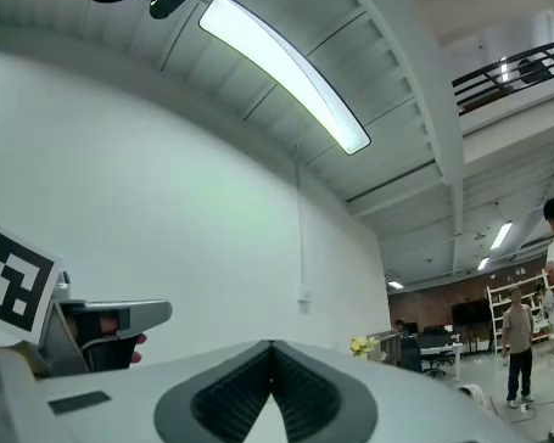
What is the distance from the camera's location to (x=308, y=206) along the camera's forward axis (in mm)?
1525

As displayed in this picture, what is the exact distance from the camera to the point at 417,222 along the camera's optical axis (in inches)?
100.87

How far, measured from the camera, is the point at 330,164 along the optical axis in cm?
178.1

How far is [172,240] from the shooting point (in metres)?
0.666

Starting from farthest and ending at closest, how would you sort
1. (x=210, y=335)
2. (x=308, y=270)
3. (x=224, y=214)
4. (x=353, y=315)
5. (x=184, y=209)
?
(x=353, y=315) → (x=308, y=270) → (x=224, y=214) → (x=184, y=209) → (x=210, y=335)

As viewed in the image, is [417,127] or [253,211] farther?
[417,127]

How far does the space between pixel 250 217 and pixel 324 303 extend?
804 mm

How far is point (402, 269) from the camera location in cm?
448.3

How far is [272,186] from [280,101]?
66.2 cm

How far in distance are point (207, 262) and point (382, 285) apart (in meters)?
2.525

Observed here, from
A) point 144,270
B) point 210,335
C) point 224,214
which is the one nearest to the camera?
point 144,270

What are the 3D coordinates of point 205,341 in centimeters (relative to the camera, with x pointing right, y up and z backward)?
(-28.0, -46.1, -59.1)

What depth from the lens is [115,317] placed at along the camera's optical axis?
0.111m

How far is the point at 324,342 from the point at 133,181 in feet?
4.616

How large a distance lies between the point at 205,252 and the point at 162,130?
669mm

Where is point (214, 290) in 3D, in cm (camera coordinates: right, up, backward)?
(-26.2, -28.6, -71.0)

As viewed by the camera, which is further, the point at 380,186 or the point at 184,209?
the point at 380,186

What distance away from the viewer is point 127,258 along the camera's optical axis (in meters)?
0.523

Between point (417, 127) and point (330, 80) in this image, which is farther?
point (417, 127)

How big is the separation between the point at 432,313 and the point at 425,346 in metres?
1.986

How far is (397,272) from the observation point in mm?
4606

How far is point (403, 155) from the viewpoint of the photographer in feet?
5.225

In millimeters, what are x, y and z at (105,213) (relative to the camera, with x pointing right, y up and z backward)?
(-615, 48, -516)
